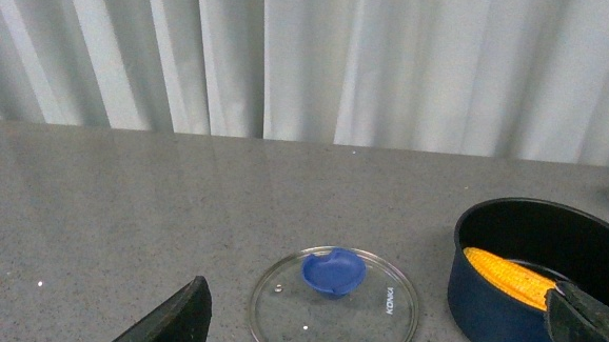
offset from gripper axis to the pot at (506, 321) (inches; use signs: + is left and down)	(-5.2, +7.3)
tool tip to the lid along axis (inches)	9.3
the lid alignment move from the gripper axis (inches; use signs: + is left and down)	(+0.4, +9.2)
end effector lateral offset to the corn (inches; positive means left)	-5.6
